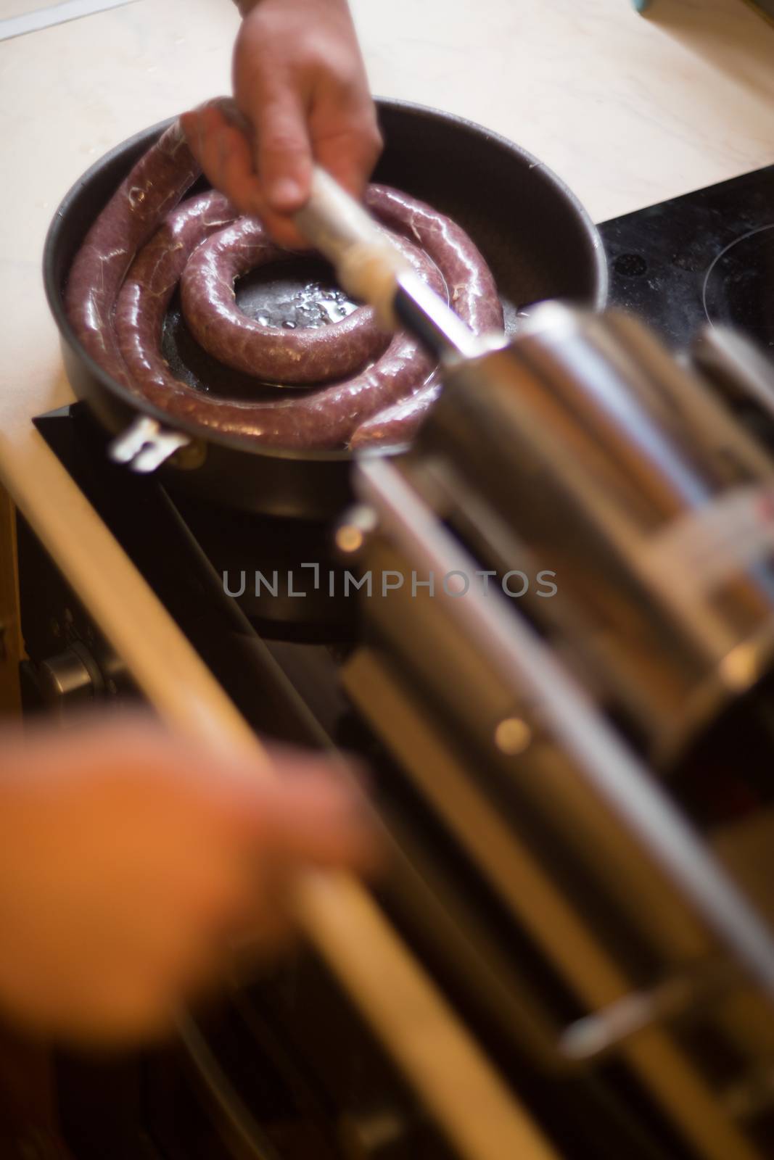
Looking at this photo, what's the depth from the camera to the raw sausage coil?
0.773 meters
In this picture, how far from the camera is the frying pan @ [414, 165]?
0.836 meters
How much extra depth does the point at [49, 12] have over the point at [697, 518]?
0.442 meters
